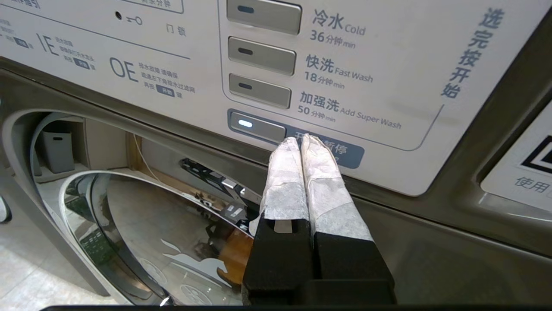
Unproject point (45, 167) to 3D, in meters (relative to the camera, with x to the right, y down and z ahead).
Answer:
(-0.288, 0.012, 0.345)

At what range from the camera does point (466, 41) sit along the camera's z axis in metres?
0.085

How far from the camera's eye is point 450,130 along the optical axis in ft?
0.342

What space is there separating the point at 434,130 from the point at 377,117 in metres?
0.021

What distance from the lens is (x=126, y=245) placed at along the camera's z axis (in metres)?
0.495

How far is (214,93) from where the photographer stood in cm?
13.4

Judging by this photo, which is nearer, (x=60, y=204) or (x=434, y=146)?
(x=434, y=146)

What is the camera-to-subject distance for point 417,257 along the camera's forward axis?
0.161 metres

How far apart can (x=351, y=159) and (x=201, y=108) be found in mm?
79

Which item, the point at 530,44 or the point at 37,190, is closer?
the point at 530,44

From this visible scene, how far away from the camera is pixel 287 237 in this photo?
0.079 meters

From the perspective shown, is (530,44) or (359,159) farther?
(359,159)

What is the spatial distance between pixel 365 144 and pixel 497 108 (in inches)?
1.85

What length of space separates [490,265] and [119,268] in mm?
562

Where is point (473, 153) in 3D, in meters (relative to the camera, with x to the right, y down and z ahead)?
(0.077, -0.002, 0.109)

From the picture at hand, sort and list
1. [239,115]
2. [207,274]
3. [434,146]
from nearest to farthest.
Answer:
[434,146] < [239,115] < [207,274]

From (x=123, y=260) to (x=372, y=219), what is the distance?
512 mm

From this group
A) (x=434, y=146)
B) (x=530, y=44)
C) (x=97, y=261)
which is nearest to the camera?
(x=530, y=44)

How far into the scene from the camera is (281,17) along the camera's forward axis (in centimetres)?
9.9

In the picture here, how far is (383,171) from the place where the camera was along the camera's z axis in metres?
0.128

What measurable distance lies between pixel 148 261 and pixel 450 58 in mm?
509

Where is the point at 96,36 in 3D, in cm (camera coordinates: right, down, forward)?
(-9.1, -6.1, 13.9)

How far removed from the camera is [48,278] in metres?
0.971
